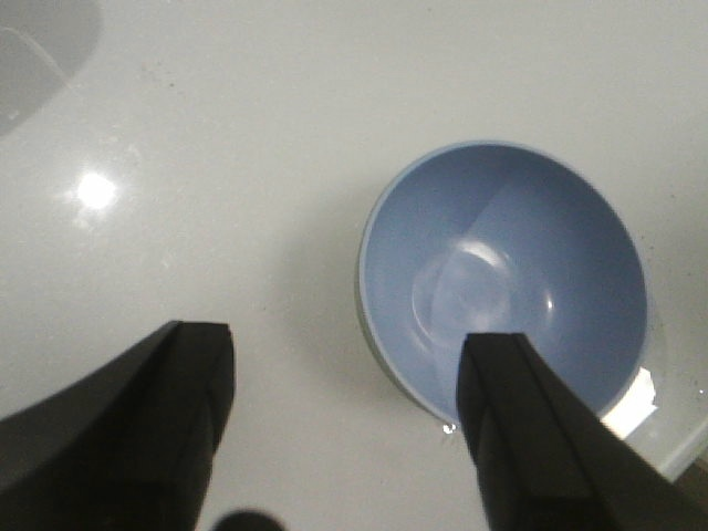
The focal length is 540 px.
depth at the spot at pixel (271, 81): 0.33 m.
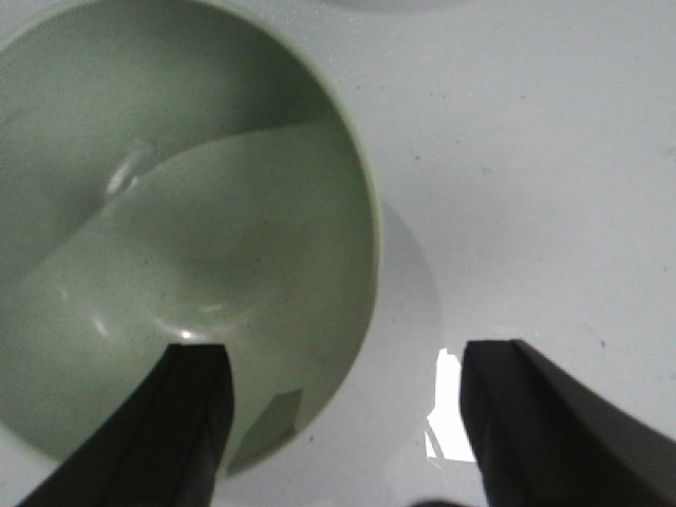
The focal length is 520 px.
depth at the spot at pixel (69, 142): 0.18 m.
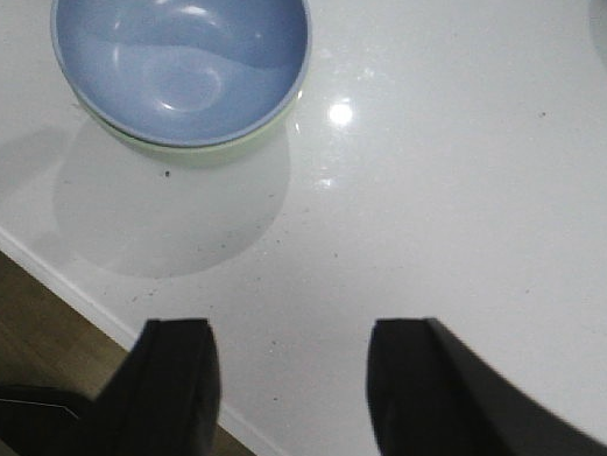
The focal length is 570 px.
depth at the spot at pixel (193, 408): 0.09 m.
